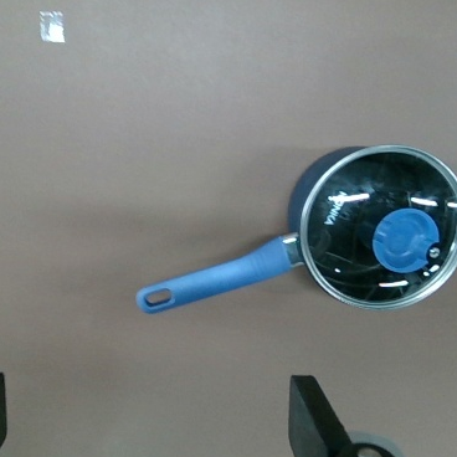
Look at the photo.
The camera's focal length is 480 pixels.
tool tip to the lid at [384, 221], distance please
34.0 cm
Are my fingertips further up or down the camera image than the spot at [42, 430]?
Up
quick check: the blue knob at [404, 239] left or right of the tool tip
Right
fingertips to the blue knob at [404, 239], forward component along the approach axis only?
27.9 cm
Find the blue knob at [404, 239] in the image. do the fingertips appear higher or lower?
Lower
